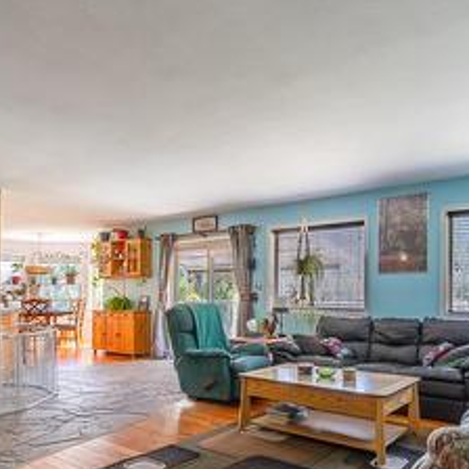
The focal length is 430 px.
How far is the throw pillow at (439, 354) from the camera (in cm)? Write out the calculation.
Edges: (422, 365), (451, 343)
Actual span: about 35.1 cm
Span in pixels = sqrt((451 - 422)^2 + (365 - 343)^2) = 36 px
Depth = focal length * actual span / span in pixels = 430 * 35.1 / 36 = 419.2 cm
